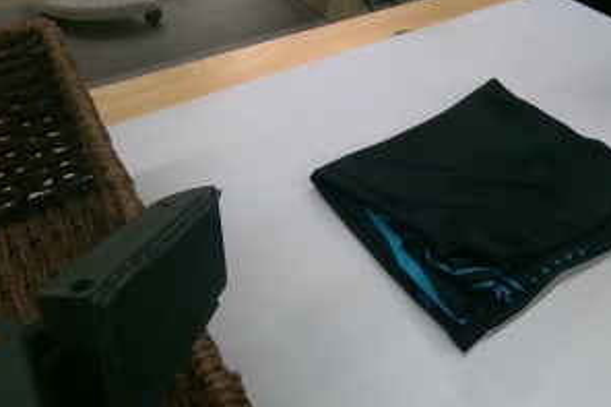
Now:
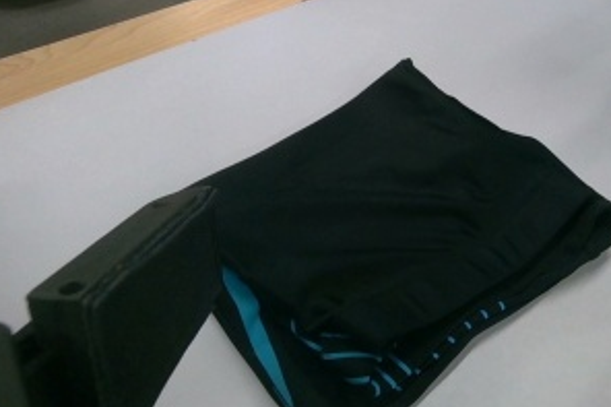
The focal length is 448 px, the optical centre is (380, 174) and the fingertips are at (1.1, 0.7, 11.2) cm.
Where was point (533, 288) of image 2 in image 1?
[604, 243]
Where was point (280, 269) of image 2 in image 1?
[420, 213]
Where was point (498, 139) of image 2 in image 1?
[571, 137]
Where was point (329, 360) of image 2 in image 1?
[459, 275]
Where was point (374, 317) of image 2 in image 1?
[494, 244]
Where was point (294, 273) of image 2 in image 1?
[429, 217]
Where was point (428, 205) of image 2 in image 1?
[520, 181]
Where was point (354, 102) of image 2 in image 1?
[455, 107]
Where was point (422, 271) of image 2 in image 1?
[522, 222]
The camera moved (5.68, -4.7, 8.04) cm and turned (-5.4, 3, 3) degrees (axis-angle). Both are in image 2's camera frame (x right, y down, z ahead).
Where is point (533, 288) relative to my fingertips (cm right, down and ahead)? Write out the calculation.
Match in image 1: (604, 243)
Lens distortion: small
Corrected for the turn = (604, 243) rotated by (5.4, -3, -3) degrees = (576, 188)
Parallax in y = 188 - 288 = -100 px
Pixels from centre = 188 - 174 = 14 px
Depth = (focal length * move down - pixels from centre * move ahead) / parallax = (448 * (-4.7) - 14 * 8.04) / (-100) = (-2105.6 - 112.56) / (-100) = -2218.16 / (-100) = 22.2 cm
Right of the camera = (x - centre x) * depth / focal length = (533 - 380) * 22.2 / 448 = 7.6 cm
Down from the camera = (y - centre y) * depth / focal length = (288 - 174) * 22.2 / 448 = 5.6 cm
Offset = (right, down, depth) - fingertips = (7.6, 5.6, 22.2) - (1.1, 0.7, 11.2) = (6.5, 4.9, 11.0) cm
Between the fingers? no
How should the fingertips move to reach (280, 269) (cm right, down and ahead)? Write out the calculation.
Match in image 1: (420, 213)
Lens distortion: small
Corrected for the turn = (420, 213) rotated by (5.4, -3, -3) degrees = (397, 169)
Parallax in x = 397 - 280 = 117 px
Pixels from centre = 397 - 380 = 17 px
Depth = (focal length * move right - pixels from centre * move ahead) / parallax = (448 * 5.68 - 17 * 8.04) / 117 = (2544.64 - 136.68) / 117 = 2407.96 / 117 = 20.6 cm
Right of the camera = (x - centre x) * depth / focal length = (280 - 380) * 20.6 / 448 = -4.6 cm
Down from the camera = (y - centre y) * depth / focal length = (269 - 174) * 20.6 / 448 = 4.4 cm
Offset = (right, down, depth) - fingertips = (-4.6, 4.4, 20.6) - (1.1, 0.7, 11.2) = (-5.7, 3.7, 9.4) cm
Between the fingers? no
